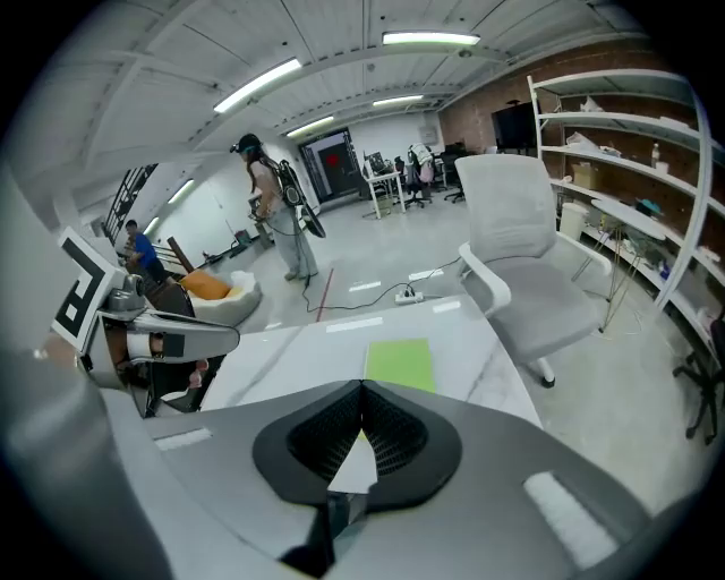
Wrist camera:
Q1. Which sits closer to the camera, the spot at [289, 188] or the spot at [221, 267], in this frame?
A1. The spot at [289, 188].

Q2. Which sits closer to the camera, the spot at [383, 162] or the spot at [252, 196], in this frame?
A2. The spot at [383, 162].

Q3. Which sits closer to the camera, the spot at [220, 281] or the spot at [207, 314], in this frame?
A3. The spot at [207, 314].

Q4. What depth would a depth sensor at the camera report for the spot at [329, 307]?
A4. 1.42 metres.

